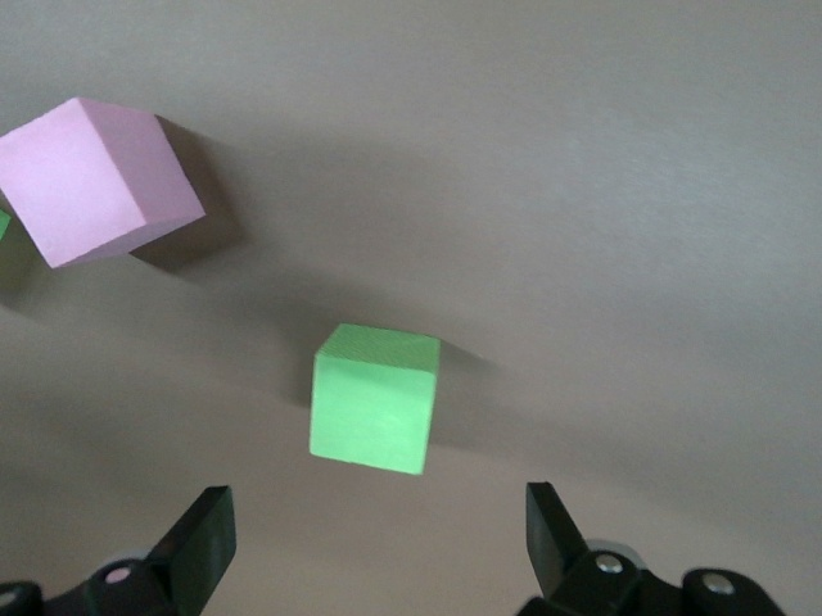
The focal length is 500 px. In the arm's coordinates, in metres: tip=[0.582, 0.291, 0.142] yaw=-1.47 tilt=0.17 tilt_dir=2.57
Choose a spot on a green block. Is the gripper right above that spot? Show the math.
Green block: at (371, 398)
Where the gripper would land: (408, 387)
Offset right in the picture: about -0.019 m
Offset up in the picture: about -0.007 m
Picture right, in the arm's axes = (cos(yaw), sin(yaw)) = (cos(-1.47), sin(-1.47)) = (0.101, -0.995)
Picture up, in the arm's axes = (-sin(yaw), cos(yaw)) = (0.995, 0.101)
Move = offset right * picture right + offset up * picture up = -0.019 * (0.101, -0.995) + (-0.007) * (0.995, 0.101) = (-0.009, 0.018) m
New position = tip + move = (0.582, 0.291) + (-0.009, 0.018) = (0.573, 0.309) m
Length of the move = sqrt((-0.009)^2 + 0.018^2) = 0.02012 m
Lined up (within 0.02 m)? 0.02012 >= 0.02, so no
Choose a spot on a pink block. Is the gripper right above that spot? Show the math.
Pink block: at (98, 181)
Where the gripper would land: (408, 387)
Offset right in the picture: about -0.146 m
Offset up in the picture: about 0.102 m
Picture right, in the arm's axes = (cos(yaw), sin(yaw)) = (cos(-1.47), sin(-1.47)) = (0.101, -0.995)
Picture up, in the arm's axes = (-sin(yaw), cos(yaw)) = (0.995, 0.101)
Move = offset right * picture right + offset up * picture up = -0.146 * (0.101, -0.995) + 0.102 * (0.995, 0.101) = (0.087, 0.156) m
New position = tip + move = (0.582, 0.291) + (0.087, 0.156) = (0.669, 0.447) m
Length of the move = sqrt(0.087^2 + 0.156^2) = 0.179 m
Lined up (within 0.02 m)? 0.179 >= 0.02, so no
